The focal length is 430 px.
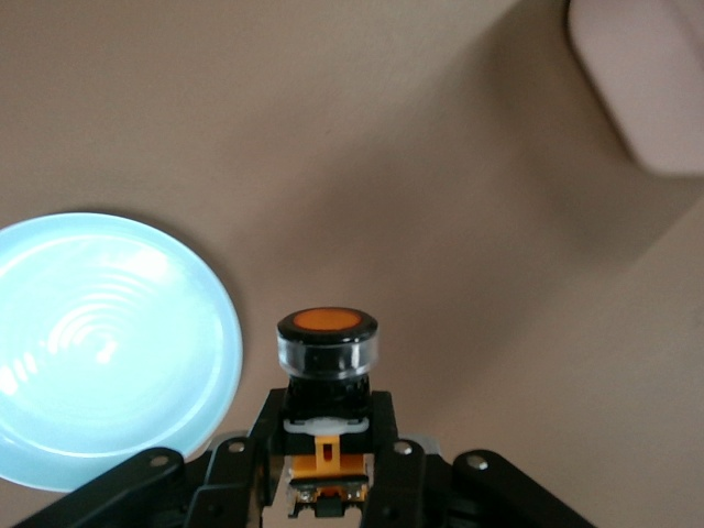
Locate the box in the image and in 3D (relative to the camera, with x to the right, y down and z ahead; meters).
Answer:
(649,77), at (0.213, -0.139, 0.307)

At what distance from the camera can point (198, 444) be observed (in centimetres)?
30.0

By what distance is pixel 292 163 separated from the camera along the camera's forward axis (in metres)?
0.308

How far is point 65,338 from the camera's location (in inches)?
10.98

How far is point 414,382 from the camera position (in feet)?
1.174

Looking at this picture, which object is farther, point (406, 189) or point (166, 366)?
point (406, 189)

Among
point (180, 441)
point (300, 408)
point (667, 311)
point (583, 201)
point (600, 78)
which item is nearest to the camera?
point (300, 408)

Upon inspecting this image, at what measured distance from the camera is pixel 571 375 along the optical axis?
402 mm

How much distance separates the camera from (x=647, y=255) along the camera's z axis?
408 mm

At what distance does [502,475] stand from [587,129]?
1.182 feet

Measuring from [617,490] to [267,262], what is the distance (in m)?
0.427

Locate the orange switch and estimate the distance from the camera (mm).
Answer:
[327,341], 124 mm

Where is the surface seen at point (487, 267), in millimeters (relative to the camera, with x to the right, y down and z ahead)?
(113, -1, 363)

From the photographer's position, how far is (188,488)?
0.108m

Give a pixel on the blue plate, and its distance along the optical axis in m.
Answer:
(105, 352), 0.286 m

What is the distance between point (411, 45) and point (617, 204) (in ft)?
0.779

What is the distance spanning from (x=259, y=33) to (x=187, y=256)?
0.161 meters

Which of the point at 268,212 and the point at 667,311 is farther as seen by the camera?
the point at 667,311

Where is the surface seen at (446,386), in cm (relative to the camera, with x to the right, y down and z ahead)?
(7.8, 10.2, 36.7)

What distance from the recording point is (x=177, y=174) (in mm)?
289
